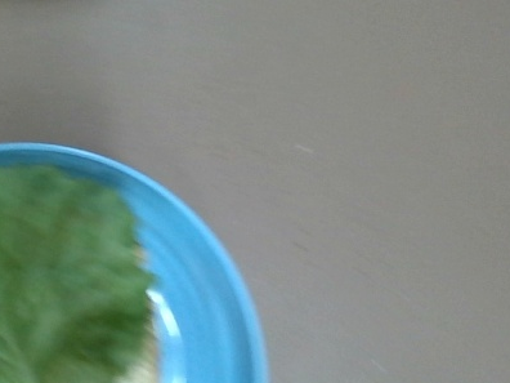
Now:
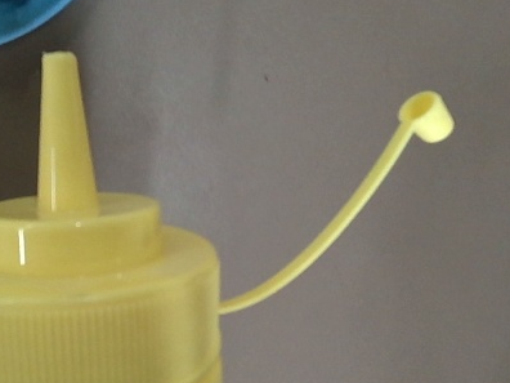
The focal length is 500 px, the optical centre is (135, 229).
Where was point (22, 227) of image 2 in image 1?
moved
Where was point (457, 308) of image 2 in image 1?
out of view
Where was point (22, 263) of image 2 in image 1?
out of view
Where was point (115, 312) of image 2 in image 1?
out of view
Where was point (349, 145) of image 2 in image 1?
out of view
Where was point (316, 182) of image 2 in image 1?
out of view
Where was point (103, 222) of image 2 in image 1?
moved
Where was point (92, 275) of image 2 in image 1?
out of view
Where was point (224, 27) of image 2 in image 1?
out of view
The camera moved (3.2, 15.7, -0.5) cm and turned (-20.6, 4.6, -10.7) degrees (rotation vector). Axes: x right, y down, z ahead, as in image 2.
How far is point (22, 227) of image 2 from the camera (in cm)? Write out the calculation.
Same point in image 1: it moved, so can't triangulate
Depth ~ 8.5 cm
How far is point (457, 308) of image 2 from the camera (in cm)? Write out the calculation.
Same point in image 1: out of view, so can't triangulate
Depth ~ 33.9 cm
